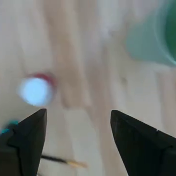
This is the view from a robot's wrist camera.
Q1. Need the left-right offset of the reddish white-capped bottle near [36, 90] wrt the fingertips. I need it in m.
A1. Left 0.038 m

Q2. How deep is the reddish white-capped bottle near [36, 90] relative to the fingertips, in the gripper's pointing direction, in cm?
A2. 4.5 cm

